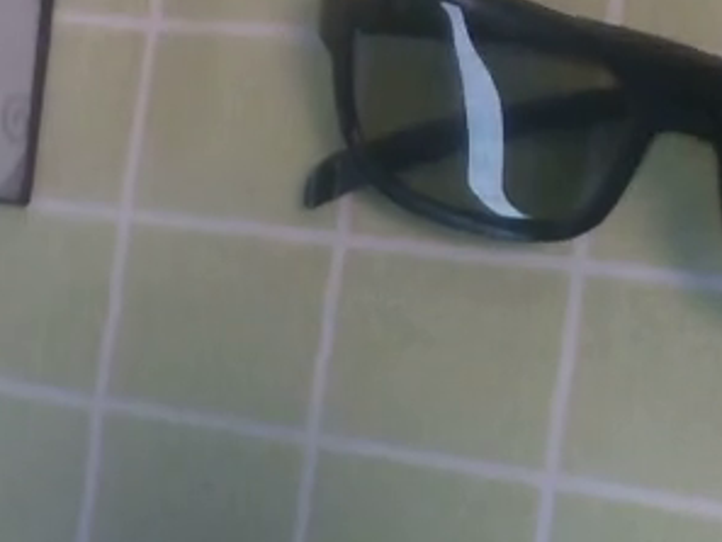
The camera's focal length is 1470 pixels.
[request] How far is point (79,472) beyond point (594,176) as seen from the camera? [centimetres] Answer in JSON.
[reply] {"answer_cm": 4.2}
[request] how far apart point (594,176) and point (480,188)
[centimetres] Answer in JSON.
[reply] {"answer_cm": 2.2}
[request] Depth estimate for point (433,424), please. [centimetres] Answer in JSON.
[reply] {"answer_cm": 28.8}
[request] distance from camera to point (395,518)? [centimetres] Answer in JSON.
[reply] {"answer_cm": 28.8}
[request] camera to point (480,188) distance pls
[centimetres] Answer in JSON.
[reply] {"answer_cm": 28.2}
